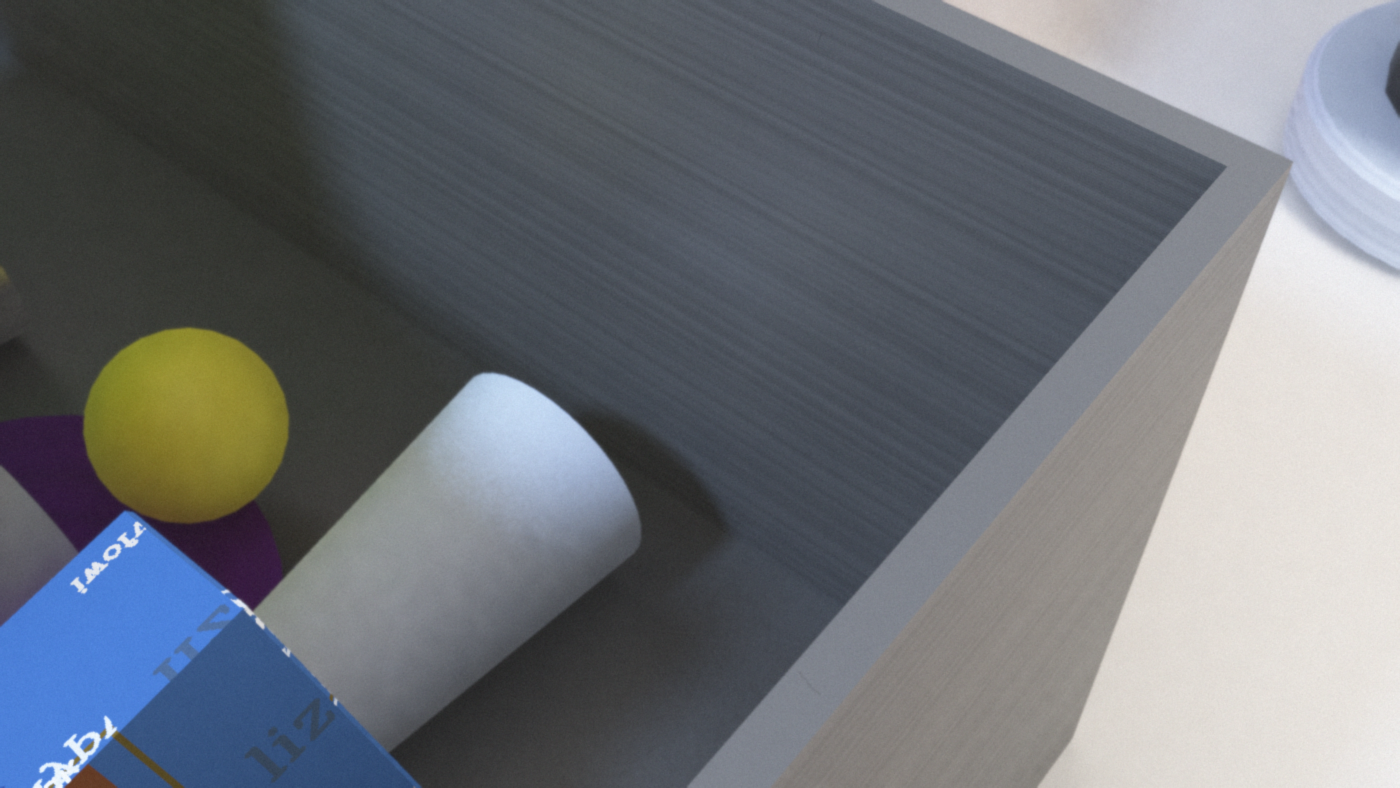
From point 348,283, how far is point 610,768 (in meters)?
0.211

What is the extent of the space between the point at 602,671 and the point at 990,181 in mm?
208

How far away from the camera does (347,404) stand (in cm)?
52.1

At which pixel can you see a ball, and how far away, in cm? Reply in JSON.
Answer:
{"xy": [186, 425], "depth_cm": 42.9}

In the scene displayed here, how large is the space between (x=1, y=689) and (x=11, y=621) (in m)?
0.013

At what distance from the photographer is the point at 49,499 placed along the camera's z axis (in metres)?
0.486

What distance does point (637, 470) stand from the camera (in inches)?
19.67

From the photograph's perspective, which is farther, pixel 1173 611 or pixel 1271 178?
pixel 1173 611

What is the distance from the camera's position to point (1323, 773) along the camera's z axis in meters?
0.438

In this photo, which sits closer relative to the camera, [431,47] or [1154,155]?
[1154,155]

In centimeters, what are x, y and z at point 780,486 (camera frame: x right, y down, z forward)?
(2.3, 2.6, 44.6)

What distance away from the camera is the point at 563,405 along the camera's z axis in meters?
0.505

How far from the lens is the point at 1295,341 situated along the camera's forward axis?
538 millimetres

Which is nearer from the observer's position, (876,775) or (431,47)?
(876,775)

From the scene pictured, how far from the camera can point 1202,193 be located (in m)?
0.281

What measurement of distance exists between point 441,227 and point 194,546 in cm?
12.2

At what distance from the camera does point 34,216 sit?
57.8 cm

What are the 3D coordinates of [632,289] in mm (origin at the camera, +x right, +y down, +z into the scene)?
(-19, -29, 431)
